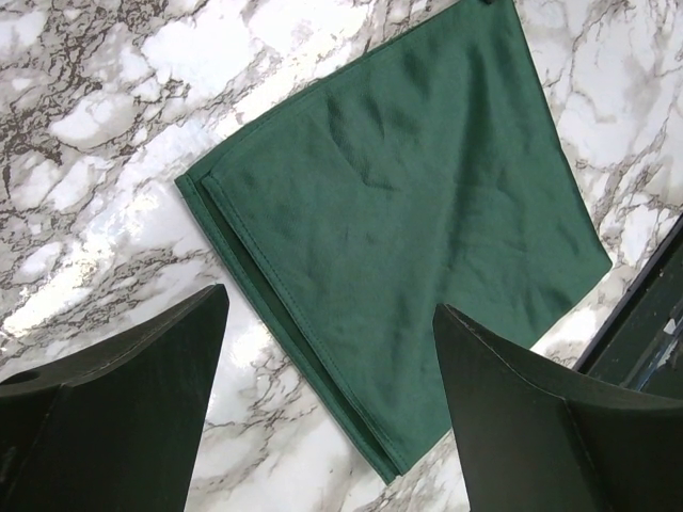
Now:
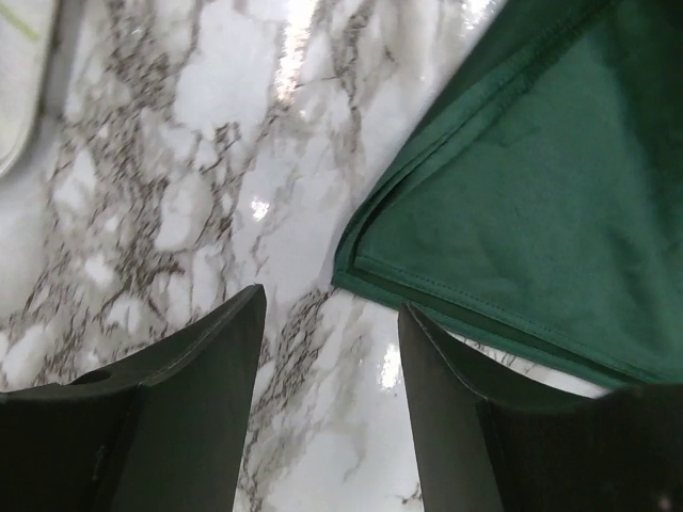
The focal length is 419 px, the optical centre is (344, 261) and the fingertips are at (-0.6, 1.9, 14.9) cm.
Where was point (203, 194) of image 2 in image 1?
[124, 116]
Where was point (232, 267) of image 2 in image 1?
[109, 187]
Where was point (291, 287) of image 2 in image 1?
[150, 235]
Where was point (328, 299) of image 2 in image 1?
[175, 263]
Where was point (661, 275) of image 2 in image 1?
[417, 348]
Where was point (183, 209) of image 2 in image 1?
[98, 116]
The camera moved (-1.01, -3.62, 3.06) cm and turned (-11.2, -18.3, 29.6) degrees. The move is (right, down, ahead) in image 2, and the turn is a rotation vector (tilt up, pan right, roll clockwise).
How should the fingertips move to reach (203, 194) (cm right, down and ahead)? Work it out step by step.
In image 1: (124, 116)
Lens distortion: small
Corrected for the turn = (124, 116) rotated by (11.2, 18.3, -29.6) degrees = (204, 137)
Disparity in y = 137 - 194 = -57 px
Pixels from centre = 137 - 261 = -124 px
Depth = (focal length · move down - pixels from centre · move ahead) / disparity = (419 · (-3.62) - (-124) · 3.06) / (-57) = (-1516.78 - (-379.44)) / (-57) = -1137.34 / (-57) = 20.0 cm
Right of the camera = (x - centre x) · depth / focal length = (203 - 344) · 20.0 / 419 = -6.7 cm
Down from the camera = (y - centre y) · depth / focal length = (194 - 261) · 20.0 / 419 = -3.2 cm
Offset = (right, down, depth) - fingertips = (-6.7, -3.2, 20.0) - (-0.6, 1.9, 14.9) = (-6.1, -5.1, 5.1) cm
Is that point where the fingertips would close? no
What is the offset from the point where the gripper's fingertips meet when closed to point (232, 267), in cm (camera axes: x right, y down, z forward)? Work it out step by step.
In image 1: (109, 187)
Lens distortion: small
Corrected for the turn = (109, 187) rotated by (11.2, 18.3, -29.6) degrees = (230, 201)
Disparity in y = 201 - 267 = -66 px
Pixels from centre = 201 - 261 = -60 px
Depth = (focal length · move down - pixels from centre · move ahead) / disparity = (419 · (-3.62) - (-60) · 3.06) / (-66) = (-1516.78 - (-183.6)) / (-66) = -1333.18 / (-66) = 20.2 cm
Right of the camera = (x - centre x) · depth / focal length = (232 - 344) · 20.2 / 419 = -5.4 cm
Down from the camera = (y - centre y) · depth / focal length = (267 - 261) · 20.2 / 419 = 0.3 cm
Offset = (right, down, depth) - fingertips = (-5.4, 0.3, 20.2) - (-0.6, 1.9, 14.9) = (-4.8, -1.6, 5.3) cm
Is that point where the fingertips would close? no
